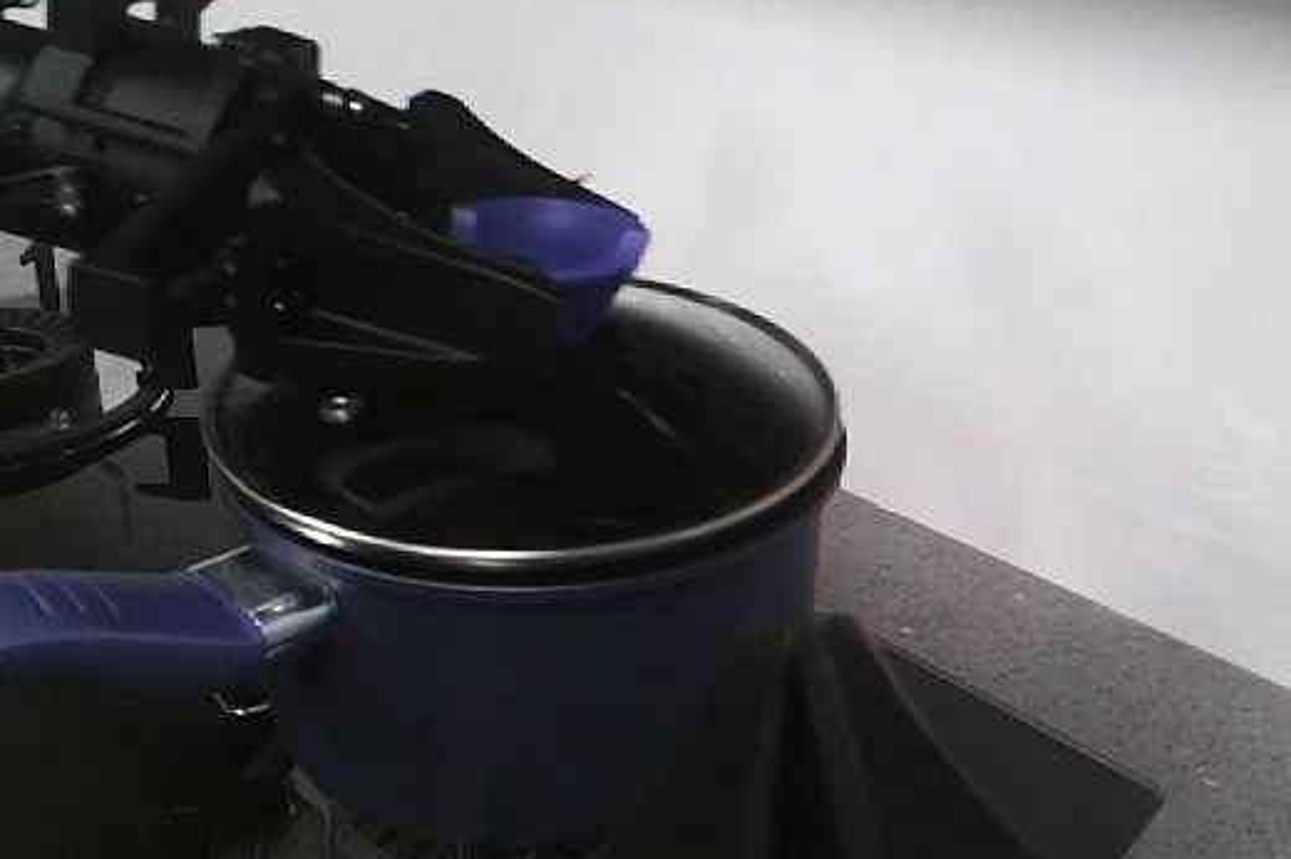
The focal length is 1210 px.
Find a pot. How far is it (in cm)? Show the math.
Pixel: (482, 599)
Edges: (91, 675), (821, 513)
Size in the image = √((821 - 91)² + (675 - 513)²) = 748 px
Actual size ≈ 16.4 cm
Distance from the camera = focal length · actual size / size in the image = 1210 · 16.4 / 748 = 26.5 cm
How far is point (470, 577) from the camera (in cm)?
26.5
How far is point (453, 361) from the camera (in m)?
0.315
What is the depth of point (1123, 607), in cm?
56.0
